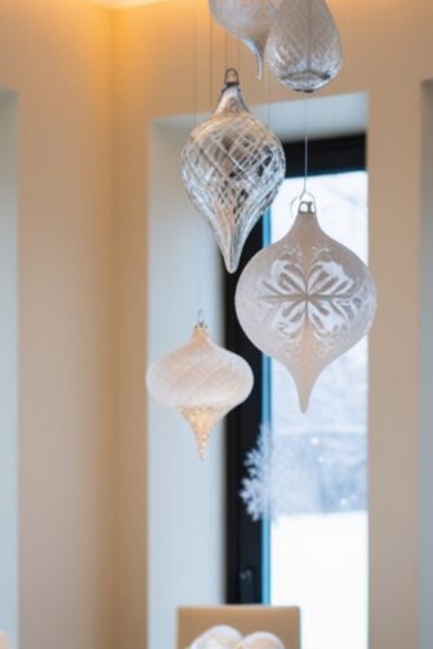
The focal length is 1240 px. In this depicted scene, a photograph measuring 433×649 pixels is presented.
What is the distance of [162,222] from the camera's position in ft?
15.0

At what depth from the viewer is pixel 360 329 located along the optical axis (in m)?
2.28

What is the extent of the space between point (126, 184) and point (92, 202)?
0.15 m

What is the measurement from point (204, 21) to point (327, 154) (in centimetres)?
69

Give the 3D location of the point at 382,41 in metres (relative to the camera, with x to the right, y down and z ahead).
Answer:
(0.54, -0.92, 4.16)

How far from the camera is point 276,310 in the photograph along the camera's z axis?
7.42 feet

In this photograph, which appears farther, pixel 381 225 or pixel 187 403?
pixel 381 225

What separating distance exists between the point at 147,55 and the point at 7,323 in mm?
1123

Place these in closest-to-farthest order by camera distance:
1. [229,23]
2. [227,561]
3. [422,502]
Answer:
[229,23]
[422,502]
[227,561]

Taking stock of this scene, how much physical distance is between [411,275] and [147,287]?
998mm

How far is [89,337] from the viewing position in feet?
14.7

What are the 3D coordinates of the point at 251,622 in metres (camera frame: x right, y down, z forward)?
(0.10, 0.88, 3.62)

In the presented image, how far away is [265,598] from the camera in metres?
4.71

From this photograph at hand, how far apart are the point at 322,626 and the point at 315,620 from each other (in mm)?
35

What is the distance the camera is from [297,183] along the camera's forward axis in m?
4.92

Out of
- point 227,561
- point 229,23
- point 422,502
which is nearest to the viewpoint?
point 229,23

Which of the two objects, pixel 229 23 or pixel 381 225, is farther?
pixel 381 225

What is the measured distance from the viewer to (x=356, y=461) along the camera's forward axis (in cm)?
457

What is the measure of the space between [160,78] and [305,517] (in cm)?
169

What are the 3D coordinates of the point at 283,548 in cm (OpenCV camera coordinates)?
(26, 85, 467)

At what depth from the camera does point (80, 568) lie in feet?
14.3

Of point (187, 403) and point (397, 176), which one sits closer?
point (187, 403)

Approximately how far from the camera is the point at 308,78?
2.39 metres
